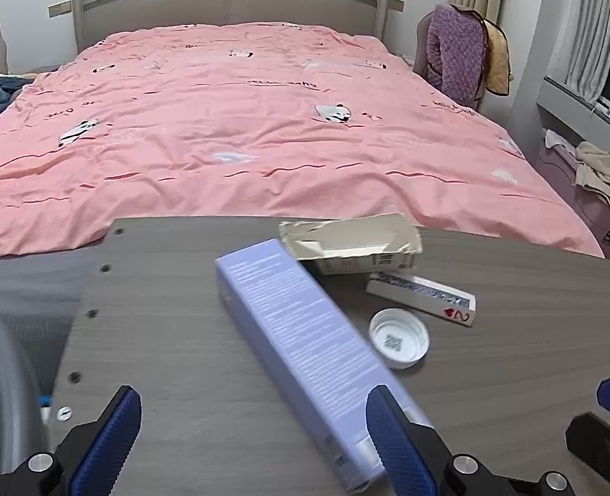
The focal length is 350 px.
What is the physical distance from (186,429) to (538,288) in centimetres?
33.2

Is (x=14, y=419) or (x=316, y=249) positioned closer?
(x=14, y=419)

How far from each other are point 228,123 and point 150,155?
0.606 ft

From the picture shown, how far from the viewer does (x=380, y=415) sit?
98 mm

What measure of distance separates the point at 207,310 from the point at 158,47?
5.315 ft

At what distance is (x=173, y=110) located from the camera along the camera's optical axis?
0.691 metres

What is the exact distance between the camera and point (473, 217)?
0.522m

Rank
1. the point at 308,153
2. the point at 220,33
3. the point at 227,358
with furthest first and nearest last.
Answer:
the point at 220,33 → the point at 308,153 → the point at 227,358

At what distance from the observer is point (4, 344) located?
14.5 centimetres

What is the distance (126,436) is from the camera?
8.3cm

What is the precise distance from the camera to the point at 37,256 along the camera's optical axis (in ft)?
1.293

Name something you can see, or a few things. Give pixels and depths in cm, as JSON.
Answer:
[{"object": "white lid", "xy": [399, 338], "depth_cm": 21.7}, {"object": "pink duvet", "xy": [240, 120], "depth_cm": 67.2}, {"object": "torn cardboard box", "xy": [348, 242], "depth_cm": 21.3}, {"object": "long lilac box", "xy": [308, 354], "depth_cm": 16.6}, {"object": "flat white carton", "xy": [422, 296], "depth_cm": 23.8}]

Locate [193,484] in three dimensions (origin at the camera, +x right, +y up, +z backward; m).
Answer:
(-0.052, -0.114, -0.135)

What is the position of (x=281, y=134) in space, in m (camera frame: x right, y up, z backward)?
(-0.039, 0.220, -0.647)

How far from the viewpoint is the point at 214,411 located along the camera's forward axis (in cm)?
16.6

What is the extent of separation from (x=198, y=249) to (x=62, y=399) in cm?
14.6

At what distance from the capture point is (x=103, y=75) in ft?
3.231

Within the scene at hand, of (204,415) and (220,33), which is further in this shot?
(220,33)
